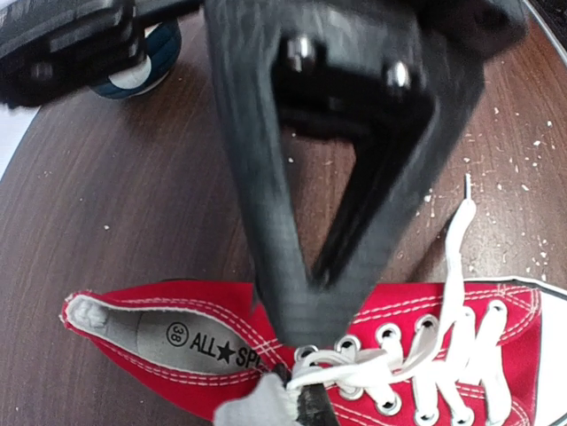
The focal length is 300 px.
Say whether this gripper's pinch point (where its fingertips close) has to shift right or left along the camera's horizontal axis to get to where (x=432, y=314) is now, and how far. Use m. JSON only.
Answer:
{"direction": "right", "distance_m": 0.053}

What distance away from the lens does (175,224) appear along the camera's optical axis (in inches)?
7.57

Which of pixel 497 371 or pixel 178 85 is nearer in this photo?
pixel 497 371

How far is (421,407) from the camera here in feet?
0.292

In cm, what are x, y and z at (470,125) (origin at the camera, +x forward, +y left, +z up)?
(18.4, -13.1, 7.0)

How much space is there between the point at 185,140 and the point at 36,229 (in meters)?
0.184

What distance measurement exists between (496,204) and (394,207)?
0.145 metres

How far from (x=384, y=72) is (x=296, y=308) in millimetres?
53

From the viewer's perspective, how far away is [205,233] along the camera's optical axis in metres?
0.185

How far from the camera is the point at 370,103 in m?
0.063

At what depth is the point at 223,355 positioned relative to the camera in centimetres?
12.8

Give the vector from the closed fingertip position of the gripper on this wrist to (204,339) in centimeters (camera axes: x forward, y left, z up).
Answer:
(3.8, 4.2, -0.3)

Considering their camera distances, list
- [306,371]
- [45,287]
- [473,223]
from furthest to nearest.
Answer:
[45,287] → [473,223] → [306,371]

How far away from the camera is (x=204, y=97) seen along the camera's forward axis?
24.0 centimetres

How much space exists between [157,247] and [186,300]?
96mm

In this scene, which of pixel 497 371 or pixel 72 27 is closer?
pixel 72 27

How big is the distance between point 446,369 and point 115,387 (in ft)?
0.630

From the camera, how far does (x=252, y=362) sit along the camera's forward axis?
10.4cm

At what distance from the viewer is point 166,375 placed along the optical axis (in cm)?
10.0

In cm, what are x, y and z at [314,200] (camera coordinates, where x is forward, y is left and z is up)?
(18.1, -1.4, 1.3)

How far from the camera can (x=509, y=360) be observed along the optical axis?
91mm

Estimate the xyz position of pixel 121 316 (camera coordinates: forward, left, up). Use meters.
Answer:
(0.113, 0.075, -0.042)

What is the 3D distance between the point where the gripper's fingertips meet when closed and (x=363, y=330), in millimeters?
31

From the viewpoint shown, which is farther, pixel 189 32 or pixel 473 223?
pixel 189 32

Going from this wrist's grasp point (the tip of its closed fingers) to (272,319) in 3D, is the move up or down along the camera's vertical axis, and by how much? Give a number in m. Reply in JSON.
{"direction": "up", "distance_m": 0.032}

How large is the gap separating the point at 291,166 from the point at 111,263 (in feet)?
0.484

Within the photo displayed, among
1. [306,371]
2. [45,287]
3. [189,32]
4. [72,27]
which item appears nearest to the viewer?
[72,27]
